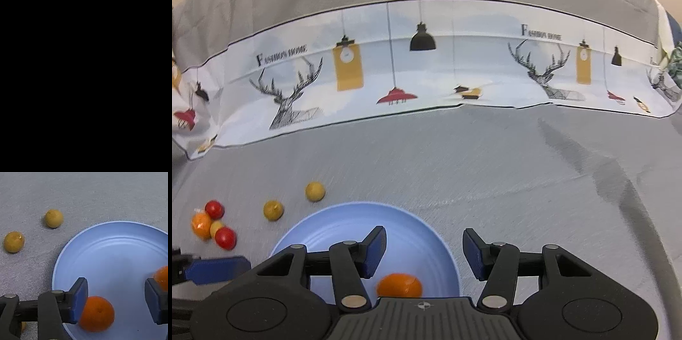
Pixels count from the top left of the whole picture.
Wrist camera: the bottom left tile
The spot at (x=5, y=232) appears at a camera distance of 292 mm.
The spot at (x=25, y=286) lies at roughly 254 mm from the camera.
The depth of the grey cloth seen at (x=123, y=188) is 376 mm.
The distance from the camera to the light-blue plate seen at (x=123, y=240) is 297 mm.
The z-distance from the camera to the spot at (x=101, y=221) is 327 mm.
